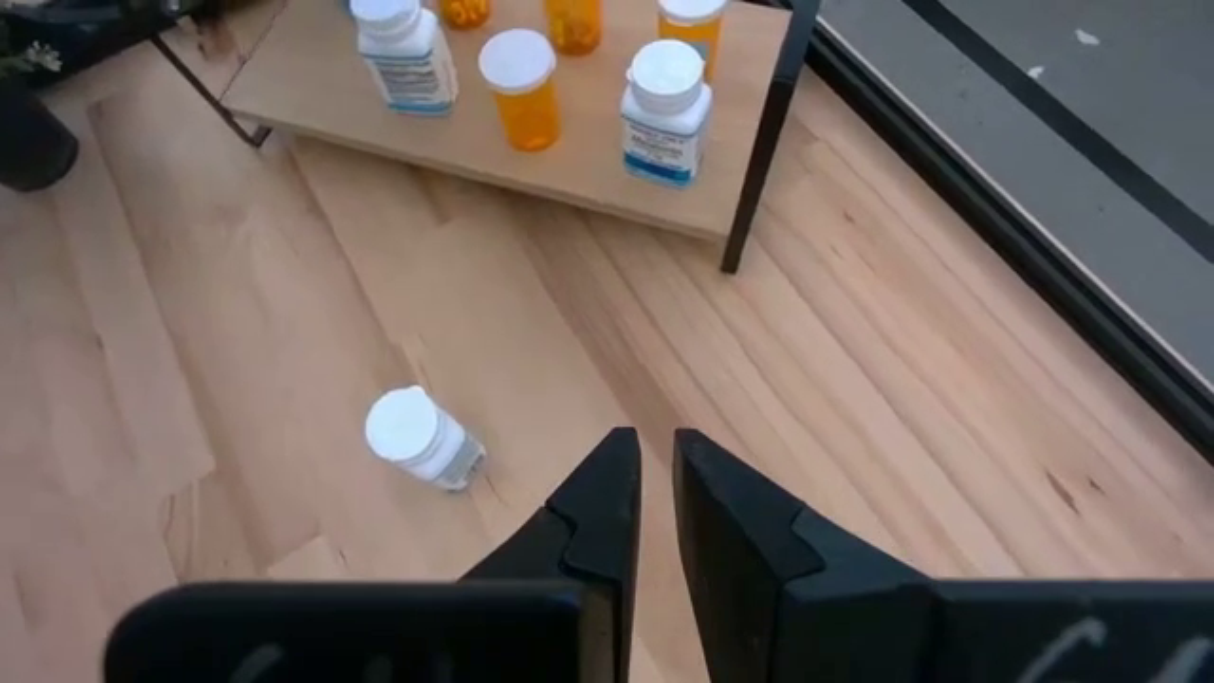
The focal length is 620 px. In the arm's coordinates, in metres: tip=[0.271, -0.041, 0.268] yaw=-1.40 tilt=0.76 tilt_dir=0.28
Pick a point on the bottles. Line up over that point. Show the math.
Bottles: at (532, 86)
Where the gripper would land: (665, 555)
Error right in the image ≈ -0.068 m
Error up in the image ≈ 0.256 m
Image right, in the arm's axes = (cos(yaw), sin(yaw)) = (cos(-1.40), sin(-1.40)) = (0.170, -0.985)
Image up, in the arm's axes = (-sin(yaw), cos(yaw)) = (0.985, 0.170)
Move = error right * image right + error up * image up = -0.068 * (0.170, -0.985) + 0.256 * (0.985, 0.170) = (0.241, 0.111) m
New position = tip + move = (0.271, -0.041) + (0.241, 0.111) = (0.512, 0.070) m
Length of the move = sqrt(0.241^2 + 0.111^2) = 0.265 m
Lined up before the move (within 0.02 m)? 0.265 >= 0.02, so no
